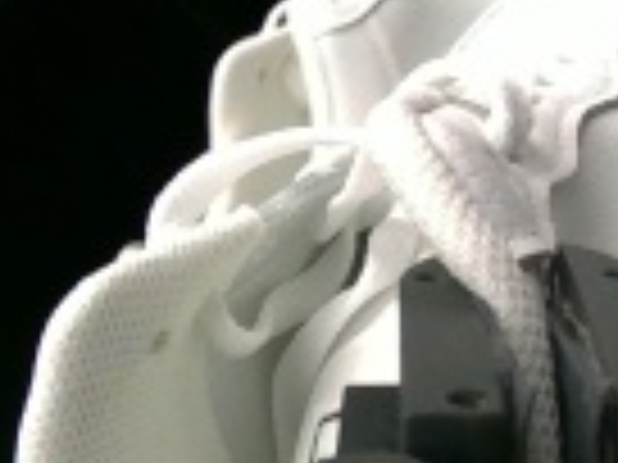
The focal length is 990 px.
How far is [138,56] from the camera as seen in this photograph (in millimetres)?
1490

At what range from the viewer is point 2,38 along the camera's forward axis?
1.38 m

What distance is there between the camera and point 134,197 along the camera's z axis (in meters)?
1.42

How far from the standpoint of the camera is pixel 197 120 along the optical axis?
151.0 cm

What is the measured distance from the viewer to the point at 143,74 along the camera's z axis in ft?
4.87

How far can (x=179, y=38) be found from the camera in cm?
152.1
